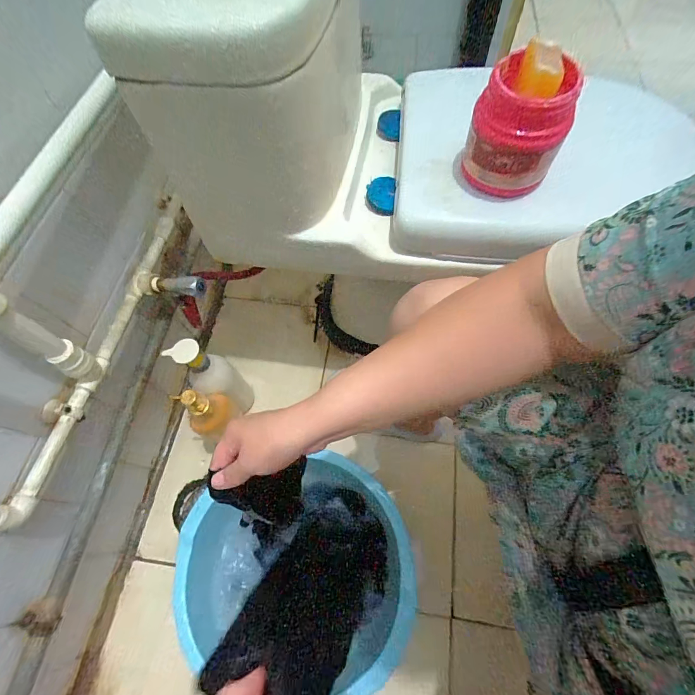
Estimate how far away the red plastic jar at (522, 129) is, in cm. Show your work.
Opposite edges: (557, 46), (481, 194)
Actual size ≈ 17.4 cm
Apparent size = sqrt((557 - 481)^2 + (194 - 46)^2) = 166 px
Focal length ≈ 360 px
Depth = focal length * actual size / apparent size = 360 * 17.4 / 166 = 37.7 cm
